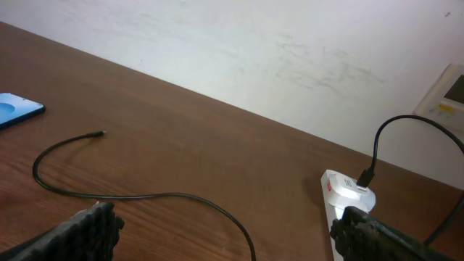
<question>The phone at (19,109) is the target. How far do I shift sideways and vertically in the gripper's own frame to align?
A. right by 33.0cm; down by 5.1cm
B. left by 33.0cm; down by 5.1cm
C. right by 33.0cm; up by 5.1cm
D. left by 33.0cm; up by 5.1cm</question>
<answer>B. left by 33.0cm; down by 5.1cm</answer>
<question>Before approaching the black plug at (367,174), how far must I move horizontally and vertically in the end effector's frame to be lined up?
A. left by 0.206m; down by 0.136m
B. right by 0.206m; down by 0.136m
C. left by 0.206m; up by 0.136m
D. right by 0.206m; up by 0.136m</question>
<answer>B. right by 0.206m; down by 0.136m</answer>
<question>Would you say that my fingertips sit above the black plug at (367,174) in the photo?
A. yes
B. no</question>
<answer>B. no</answer>
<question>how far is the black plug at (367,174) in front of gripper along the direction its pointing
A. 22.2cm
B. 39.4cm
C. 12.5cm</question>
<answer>A. 22.2cm</answer>
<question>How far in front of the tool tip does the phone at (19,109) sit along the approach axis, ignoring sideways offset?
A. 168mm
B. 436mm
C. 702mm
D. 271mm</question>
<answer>D. 271mm</answer>
